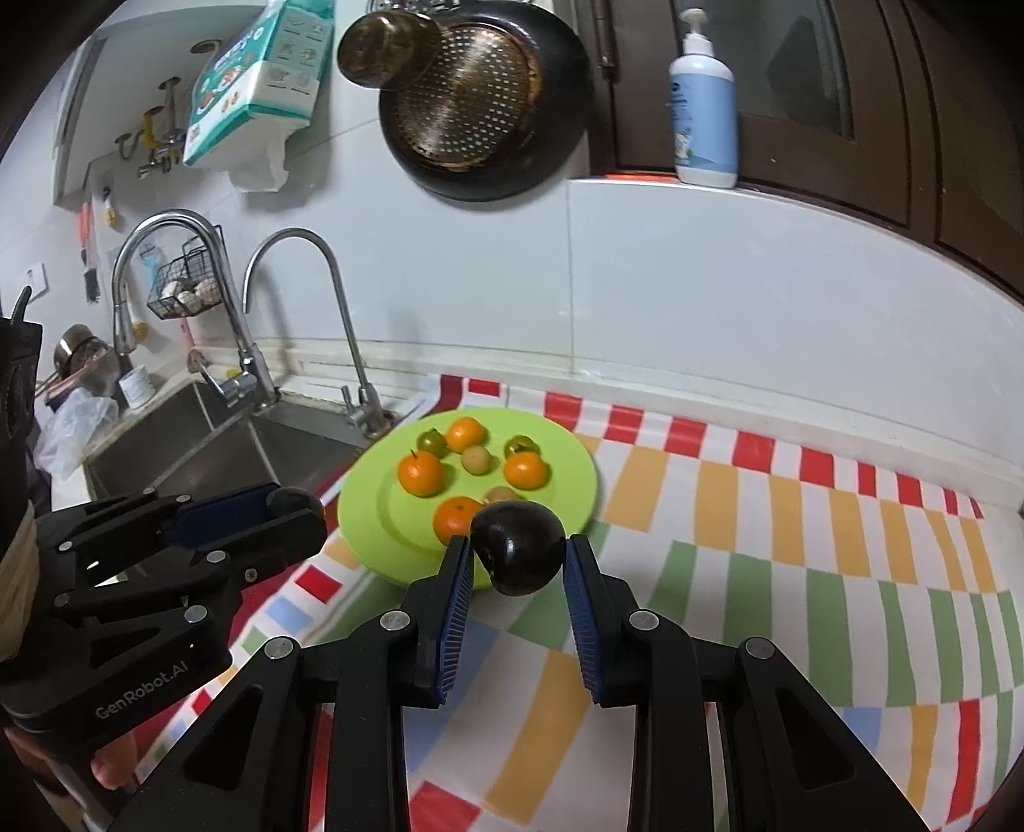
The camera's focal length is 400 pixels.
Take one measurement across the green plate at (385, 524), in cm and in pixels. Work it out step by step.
Physical size ≈ 22.1 cm
Opposite edges: (339, 524), (586, 449)
Size in the image = √((586 − 339)² + (524 − 449)²) = 258 px
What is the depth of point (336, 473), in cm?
37.7
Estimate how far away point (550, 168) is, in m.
0.290
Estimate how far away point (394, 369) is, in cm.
50.9
